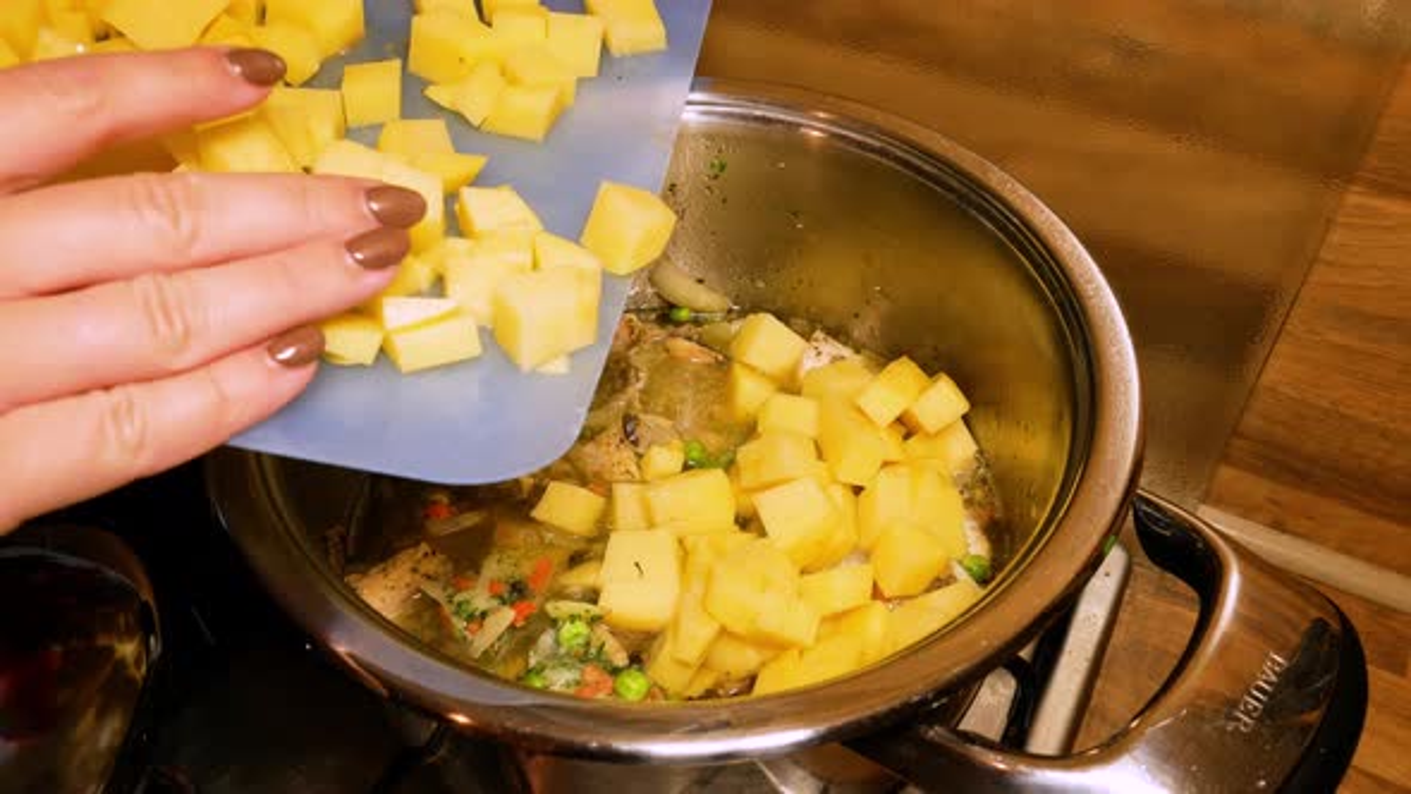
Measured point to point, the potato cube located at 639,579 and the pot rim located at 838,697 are 98 mm apart.
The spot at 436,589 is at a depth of 517 mm.
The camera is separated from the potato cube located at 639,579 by 492 mm.
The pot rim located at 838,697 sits 408 mm from the camera.
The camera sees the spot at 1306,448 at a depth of 705 mm.
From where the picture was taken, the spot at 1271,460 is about 718 mm away.
